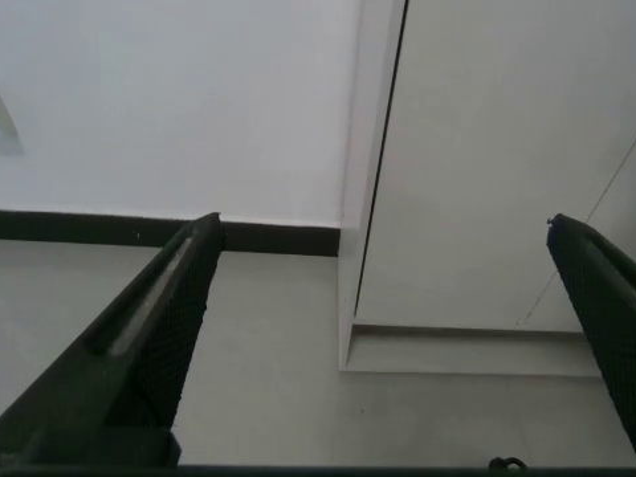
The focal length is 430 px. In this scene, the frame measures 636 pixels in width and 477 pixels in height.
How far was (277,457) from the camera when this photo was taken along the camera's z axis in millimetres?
500

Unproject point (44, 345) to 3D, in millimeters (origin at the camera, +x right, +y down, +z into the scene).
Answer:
(-357, 140, 586)

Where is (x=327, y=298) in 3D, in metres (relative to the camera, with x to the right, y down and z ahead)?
(0.015, 0.092, 0.662)

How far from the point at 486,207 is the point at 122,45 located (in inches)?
17.71

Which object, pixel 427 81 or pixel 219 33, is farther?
pixel 219 33

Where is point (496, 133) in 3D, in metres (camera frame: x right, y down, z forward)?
(0.140, -0.083, 0.331)

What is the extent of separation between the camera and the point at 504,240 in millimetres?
407

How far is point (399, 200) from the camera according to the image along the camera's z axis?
0.374m

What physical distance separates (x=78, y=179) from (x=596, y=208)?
652mm

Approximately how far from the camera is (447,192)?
0.369 meters

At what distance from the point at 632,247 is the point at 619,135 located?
0.140 metres

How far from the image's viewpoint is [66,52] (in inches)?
20.74

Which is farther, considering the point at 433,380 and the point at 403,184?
the point at 433,380

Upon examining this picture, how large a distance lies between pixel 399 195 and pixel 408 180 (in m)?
0.017

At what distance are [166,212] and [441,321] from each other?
1.425 ft

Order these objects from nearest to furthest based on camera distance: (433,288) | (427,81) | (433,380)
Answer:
(427,81) < (433,288) < (433,380)

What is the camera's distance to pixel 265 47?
0.515 meters

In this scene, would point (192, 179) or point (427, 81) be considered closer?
point (427, 81)

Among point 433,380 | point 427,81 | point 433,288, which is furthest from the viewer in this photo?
point 433,380

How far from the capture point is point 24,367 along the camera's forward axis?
1.849 feet

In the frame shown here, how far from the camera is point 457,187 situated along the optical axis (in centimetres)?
36.6

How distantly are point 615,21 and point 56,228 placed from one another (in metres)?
0.734

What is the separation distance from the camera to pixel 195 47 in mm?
518
